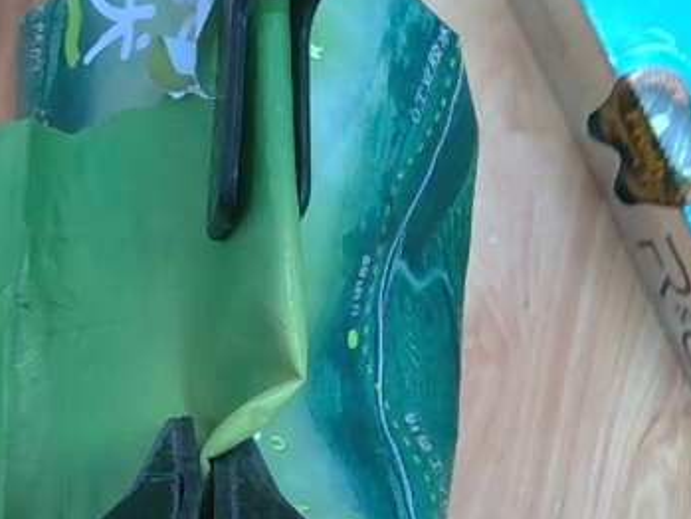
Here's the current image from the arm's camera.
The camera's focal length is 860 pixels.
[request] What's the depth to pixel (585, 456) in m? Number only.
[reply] 0.345
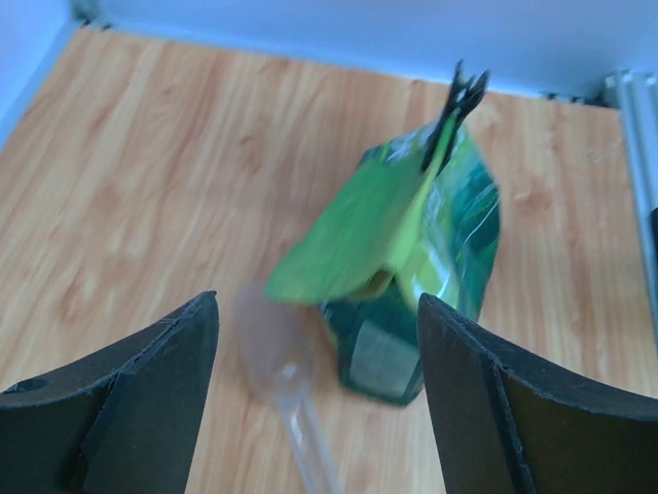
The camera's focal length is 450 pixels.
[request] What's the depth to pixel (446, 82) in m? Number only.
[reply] 0.571
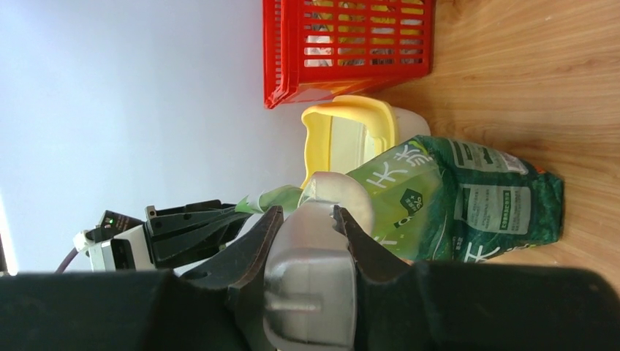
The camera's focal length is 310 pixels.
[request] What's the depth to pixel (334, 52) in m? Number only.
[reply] 0.442
